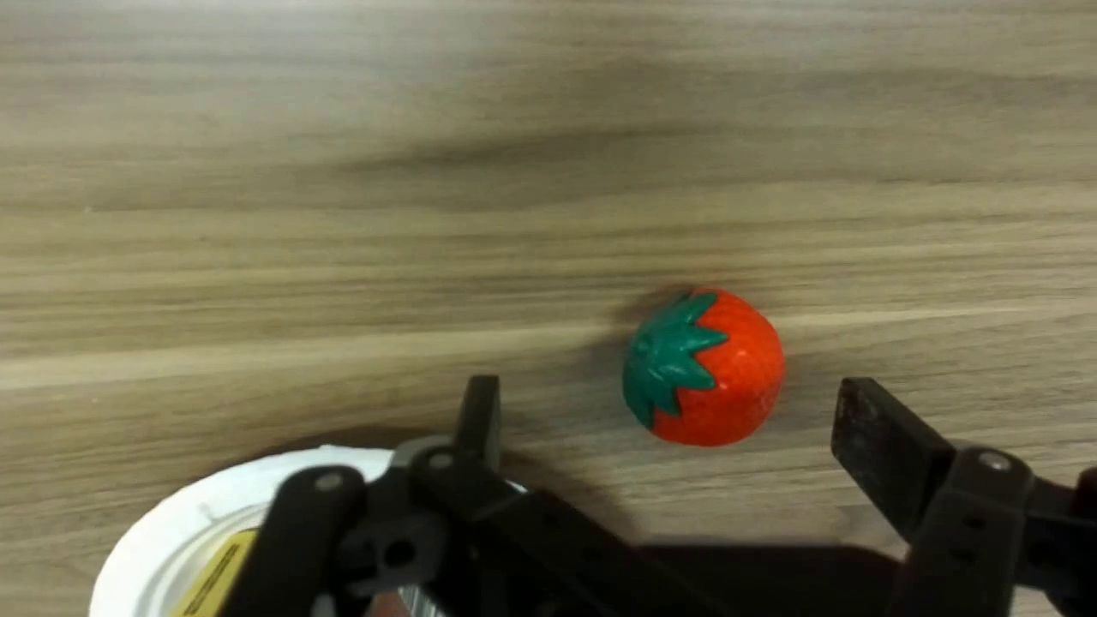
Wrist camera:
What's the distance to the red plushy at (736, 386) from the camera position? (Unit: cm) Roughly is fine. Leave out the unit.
16
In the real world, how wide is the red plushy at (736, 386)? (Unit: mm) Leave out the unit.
44
